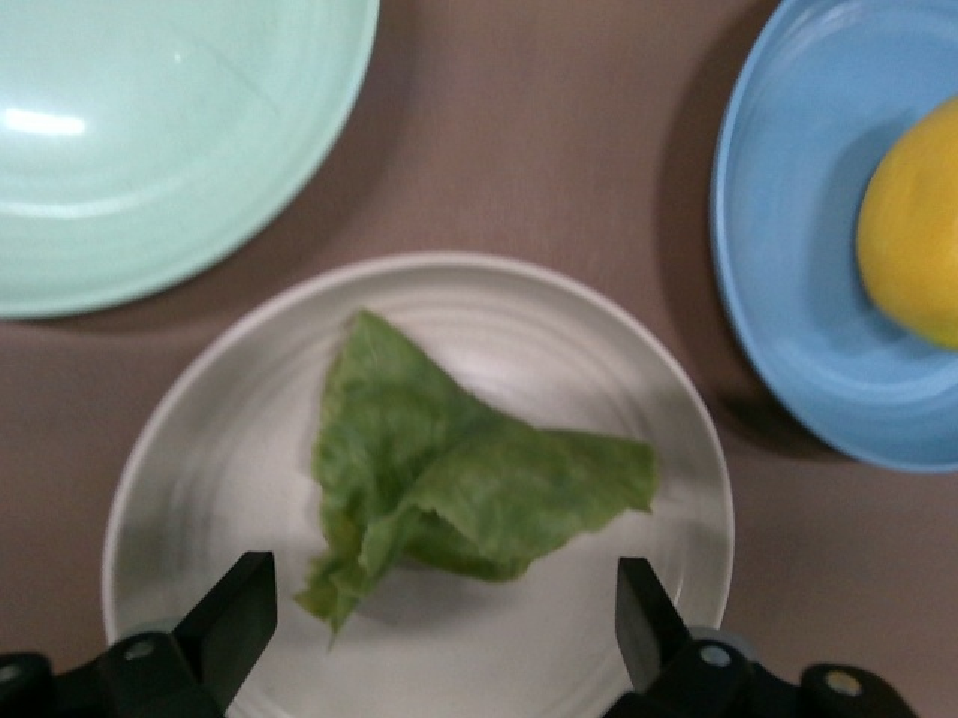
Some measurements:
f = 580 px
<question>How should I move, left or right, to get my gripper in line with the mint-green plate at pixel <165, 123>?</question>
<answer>left</answer>
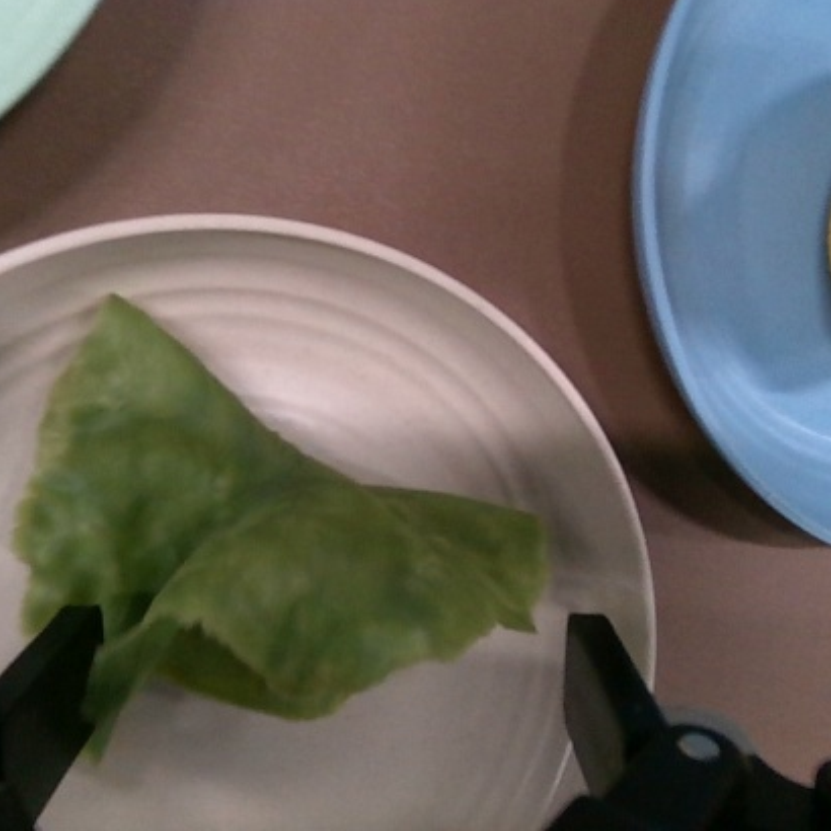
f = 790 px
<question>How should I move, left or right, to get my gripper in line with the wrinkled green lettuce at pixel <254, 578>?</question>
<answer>left</answer>
